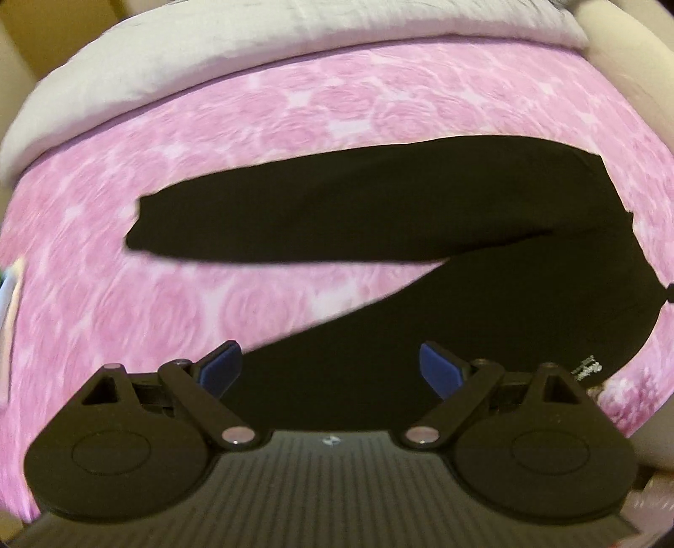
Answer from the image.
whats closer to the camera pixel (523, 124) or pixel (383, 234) pixel (383, 234)
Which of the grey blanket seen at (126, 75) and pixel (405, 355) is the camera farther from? grey blanket seen at (126, 75)
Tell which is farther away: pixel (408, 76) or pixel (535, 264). pixel (408, 76)
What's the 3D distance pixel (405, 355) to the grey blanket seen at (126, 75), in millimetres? 877
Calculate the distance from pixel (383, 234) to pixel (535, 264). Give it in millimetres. 220
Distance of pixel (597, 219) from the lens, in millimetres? 376
